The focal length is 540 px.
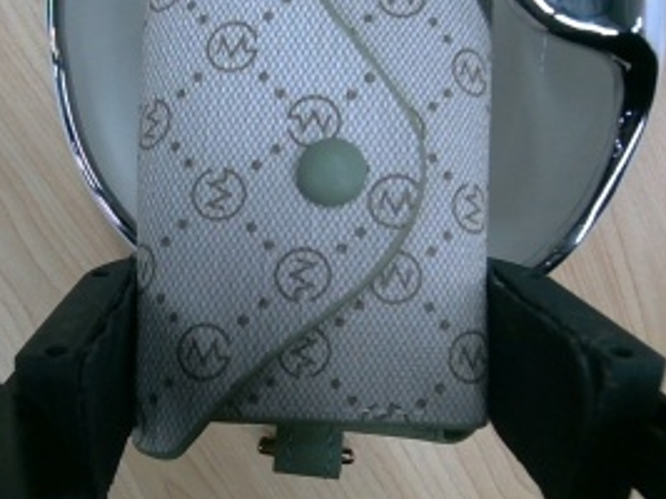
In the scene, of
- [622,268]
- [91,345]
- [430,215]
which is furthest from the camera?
[622,268]

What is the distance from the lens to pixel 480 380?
0.090 m

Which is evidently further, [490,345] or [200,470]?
[200,470]

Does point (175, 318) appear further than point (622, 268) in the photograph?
No

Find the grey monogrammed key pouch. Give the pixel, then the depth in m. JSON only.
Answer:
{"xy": [313, 210], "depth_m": 0.085}

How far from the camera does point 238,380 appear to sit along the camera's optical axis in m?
0.084

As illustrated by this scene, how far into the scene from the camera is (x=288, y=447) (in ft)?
0.293

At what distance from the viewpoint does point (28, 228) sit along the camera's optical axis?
17.9 centimetres

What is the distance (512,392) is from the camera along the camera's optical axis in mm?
87

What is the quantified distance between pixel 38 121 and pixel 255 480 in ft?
0.526

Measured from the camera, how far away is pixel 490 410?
0.093 metres

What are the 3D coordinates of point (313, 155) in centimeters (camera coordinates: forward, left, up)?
(8.5, 0.3, 1.4)

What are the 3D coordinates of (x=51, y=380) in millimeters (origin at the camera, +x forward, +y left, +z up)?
(62, 34, -16)

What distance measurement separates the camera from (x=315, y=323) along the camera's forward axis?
0.085m

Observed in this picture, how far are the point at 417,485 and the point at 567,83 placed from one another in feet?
0.592

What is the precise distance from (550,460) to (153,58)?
0.276 ft

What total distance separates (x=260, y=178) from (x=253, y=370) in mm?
30

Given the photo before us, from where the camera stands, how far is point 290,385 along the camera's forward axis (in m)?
0.085

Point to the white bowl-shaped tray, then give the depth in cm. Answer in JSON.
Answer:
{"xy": [535, 148], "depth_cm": 12.9}
